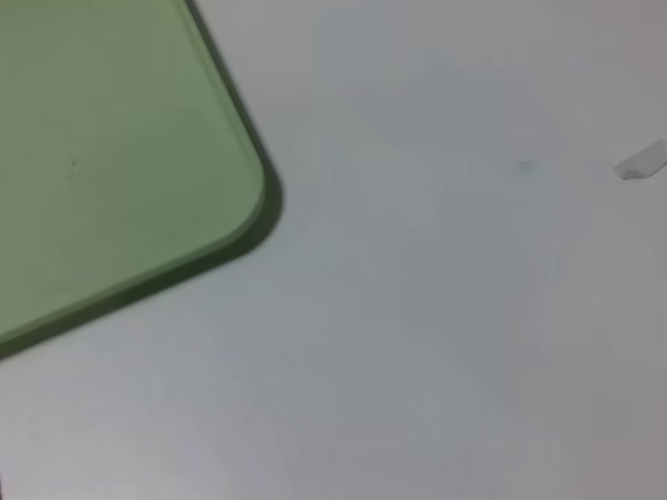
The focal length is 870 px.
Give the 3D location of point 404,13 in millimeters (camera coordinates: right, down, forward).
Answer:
(38, -127, 468)

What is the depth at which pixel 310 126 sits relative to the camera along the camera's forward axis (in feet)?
1.446

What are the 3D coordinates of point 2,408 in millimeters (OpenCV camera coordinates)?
(-146, 70, 388)

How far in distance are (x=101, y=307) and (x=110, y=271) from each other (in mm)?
18

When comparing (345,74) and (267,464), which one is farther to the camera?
(345,74)

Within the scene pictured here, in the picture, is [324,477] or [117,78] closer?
[324,477]

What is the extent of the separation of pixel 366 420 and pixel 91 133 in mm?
211

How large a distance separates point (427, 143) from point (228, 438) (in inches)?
6.65

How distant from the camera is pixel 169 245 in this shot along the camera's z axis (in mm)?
415

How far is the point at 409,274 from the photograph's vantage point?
1.293 feet

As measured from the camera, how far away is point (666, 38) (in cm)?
43.8

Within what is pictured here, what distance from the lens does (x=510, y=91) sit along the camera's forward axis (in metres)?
0.435

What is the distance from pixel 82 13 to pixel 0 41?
4.8 cm

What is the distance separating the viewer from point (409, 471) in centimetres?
35.3

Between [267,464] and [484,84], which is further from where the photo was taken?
[484,84]

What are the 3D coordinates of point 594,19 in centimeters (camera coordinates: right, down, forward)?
(13.3, -11.8, 45.0)

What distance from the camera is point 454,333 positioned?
0.378 metres

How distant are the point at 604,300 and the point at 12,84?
32.7 cm

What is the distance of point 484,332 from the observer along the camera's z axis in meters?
0.377

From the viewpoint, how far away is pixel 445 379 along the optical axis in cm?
36.9

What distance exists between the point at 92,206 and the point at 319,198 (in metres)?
0.113
